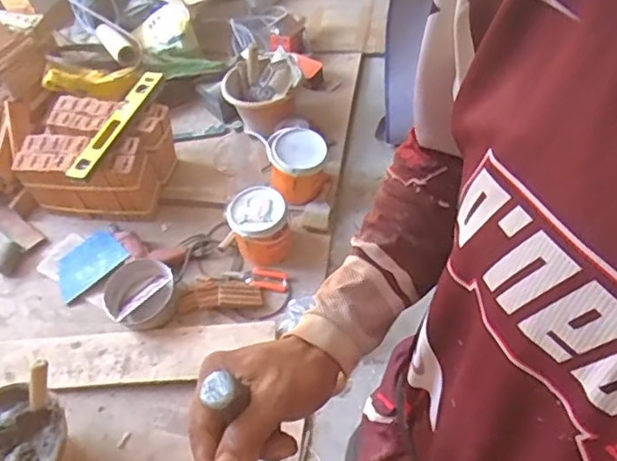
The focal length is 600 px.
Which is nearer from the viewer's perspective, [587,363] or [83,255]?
[587,363]

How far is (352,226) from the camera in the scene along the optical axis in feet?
5.743

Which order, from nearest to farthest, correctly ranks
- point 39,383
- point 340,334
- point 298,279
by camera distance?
point 340,334 → point 39,383 → point 298,279

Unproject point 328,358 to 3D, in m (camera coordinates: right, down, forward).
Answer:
(0.014, 0.089, 0.419)

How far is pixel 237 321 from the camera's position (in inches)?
60.66

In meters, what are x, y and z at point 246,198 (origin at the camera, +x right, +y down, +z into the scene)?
(-0.167, -0.088, 1.631)

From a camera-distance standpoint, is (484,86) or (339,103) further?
(339,103)

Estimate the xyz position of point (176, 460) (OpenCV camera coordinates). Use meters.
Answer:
(-0.306, 0.533, 1.399)

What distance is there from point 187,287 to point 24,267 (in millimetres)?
494

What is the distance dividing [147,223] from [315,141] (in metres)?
0.559

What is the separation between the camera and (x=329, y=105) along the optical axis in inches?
78.92

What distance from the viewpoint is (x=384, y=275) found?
449 millimetres

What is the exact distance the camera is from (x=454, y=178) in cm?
46.7

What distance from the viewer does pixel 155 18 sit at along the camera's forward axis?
7.026 feet

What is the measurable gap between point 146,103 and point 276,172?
1.398 feet

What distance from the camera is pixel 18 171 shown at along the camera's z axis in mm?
1638

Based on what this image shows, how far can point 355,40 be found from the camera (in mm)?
2199

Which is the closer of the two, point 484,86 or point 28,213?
point 484,86

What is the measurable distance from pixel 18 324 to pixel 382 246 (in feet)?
4.722

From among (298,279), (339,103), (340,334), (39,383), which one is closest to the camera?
(340,334)

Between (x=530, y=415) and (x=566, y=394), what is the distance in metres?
0.034

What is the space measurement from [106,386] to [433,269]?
1.221m

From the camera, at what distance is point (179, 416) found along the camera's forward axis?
1449 mm
